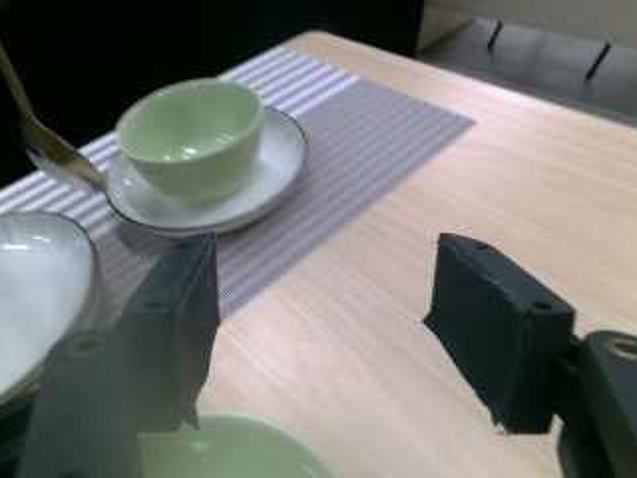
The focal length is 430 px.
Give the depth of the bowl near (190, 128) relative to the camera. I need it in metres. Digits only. 0.41
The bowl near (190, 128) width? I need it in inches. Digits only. 5
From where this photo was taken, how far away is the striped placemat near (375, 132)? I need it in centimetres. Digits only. 43
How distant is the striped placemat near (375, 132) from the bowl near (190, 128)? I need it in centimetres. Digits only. 18
